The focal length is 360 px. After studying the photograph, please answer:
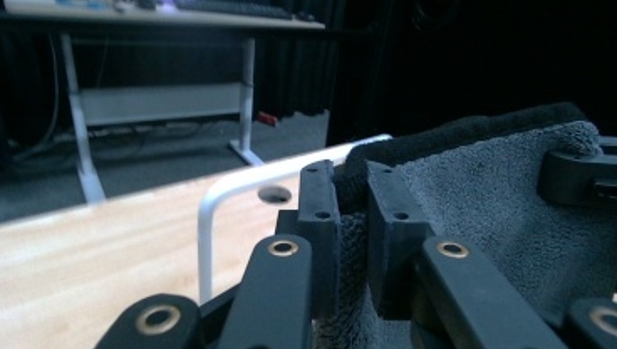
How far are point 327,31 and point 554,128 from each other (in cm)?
121.4

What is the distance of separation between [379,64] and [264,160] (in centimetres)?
80.1

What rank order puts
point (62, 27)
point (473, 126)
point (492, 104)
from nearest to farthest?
1. point (473, 126)
2. point (62, 27)
3. point (492, 104)

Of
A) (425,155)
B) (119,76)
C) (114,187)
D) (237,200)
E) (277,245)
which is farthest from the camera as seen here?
(119,76)

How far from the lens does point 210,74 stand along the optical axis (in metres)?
1.997

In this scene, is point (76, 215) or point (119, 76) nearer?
point (76, 215)

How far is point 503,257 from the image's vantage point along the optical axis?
0.534 feet

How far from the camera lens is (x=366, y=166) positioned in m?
0.104

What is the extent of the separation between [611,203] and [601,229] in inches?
0.82

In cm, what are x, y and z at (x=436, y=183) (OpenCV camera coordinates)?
(4.9, 0.3, 13.8)

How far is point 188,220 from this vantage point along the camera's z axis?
0.448m

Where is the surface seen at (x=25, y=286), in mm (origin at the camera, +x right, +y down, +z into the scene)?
(-263, 104, 336)

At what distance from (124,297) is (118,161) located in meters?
1.557

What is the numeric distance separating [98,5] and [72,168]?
863 millimetres

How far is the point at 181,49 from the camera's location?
1876 millimetres

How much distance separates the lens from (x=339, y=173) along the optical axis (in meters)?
0.104

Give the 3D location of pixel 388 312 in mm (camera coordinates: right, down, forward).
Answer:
(17, 30, 79)

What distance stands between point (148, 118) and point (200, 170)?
33.0cm

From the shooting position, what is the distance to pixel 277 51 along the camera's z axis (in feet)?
7.323

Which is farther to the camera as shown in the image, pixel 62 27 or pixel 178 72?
pixel 178 72

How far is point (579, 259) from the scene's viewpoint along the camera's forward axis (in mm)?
171

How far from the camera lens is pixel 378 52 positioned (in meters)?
1.429

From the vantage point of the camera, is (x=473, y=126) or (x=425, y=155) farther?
(x=473, y=126)
